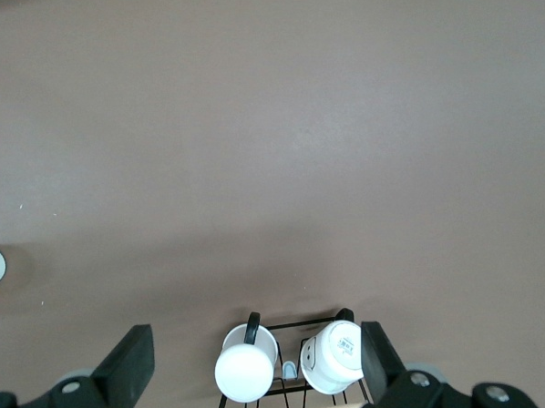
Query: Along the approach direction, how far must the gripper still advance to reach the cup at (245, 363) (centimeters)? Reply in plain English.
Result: The along-axis distance from the fingertips to the cup at (245, 363) works out to 32.6 centimeters.
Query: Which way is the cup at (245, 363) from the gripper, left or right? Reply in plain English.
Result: To bring the tool in line with the cup at (245, 363), nudge it left.
